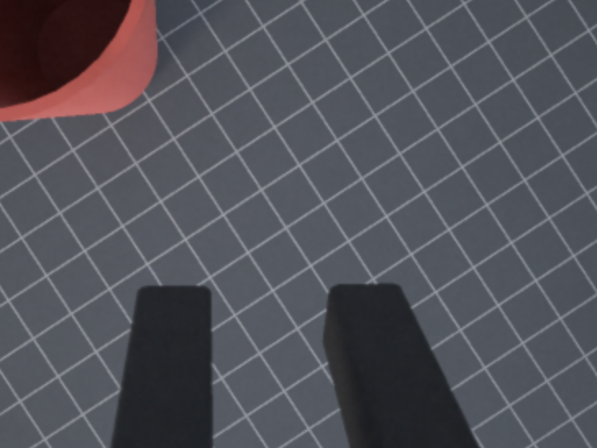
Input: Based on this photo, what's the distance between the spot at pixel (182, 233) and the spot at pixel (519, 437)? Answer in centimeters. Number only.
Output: 17.5
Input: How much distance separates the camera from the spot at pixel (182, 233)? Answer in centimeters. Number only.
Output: 23.4
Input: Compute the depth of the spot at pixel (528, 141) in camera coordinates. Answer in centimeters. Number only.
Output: 25.3
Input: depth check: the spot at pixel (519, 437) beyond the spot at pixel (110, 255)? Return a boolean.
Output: true
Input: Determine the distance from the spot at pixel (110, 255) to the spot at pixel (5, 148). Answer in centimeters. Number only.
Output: 6.6
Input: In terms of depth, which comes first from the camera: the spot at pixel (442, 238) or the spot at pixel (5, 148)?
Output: spot at pixel (5, 148)
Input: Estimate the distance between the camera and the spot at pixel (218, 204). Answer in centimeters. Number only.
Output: 23.5
